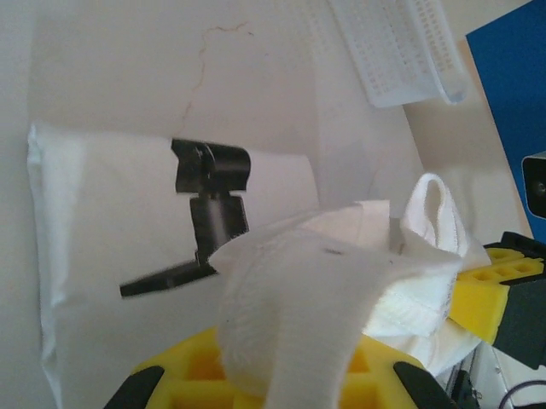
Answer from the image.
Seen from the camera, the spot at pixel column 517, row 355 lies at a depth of 182mm.
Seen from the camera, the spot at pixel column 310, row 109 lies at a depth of 367mm.
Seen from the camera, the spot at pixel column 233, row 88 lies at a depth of 281mm.
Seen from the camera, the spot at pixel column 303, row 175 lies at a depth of 316mm.
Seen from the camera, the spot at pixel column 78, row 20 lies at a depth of 194mm.
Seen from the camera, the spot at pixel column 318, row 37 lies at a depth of 430mm.
